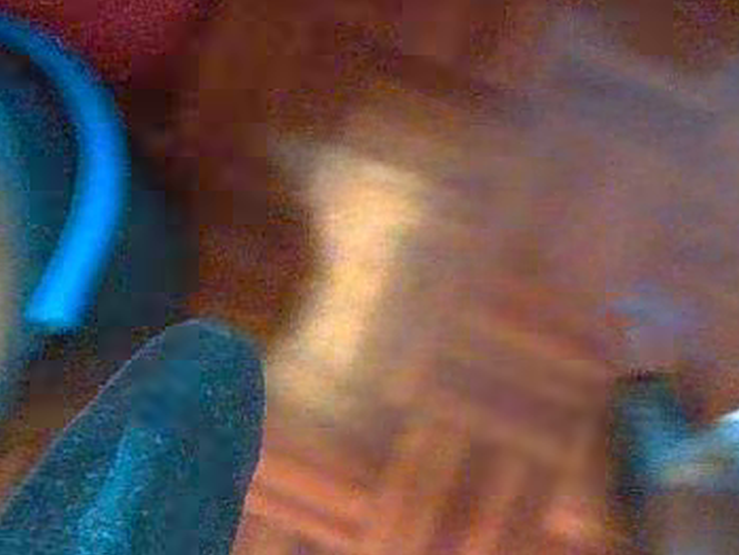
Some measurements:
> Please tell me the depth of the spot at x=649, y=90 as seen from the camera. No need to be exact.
0.62 meters
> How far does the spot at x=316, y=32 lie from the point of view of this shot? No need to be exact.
0.68 meters
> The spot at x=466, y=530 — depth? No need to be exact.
0.66 meters
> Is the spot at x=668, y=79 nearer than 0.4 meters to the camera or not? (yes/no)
no
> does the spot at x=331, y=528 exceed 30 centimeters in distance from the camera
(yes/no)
yes
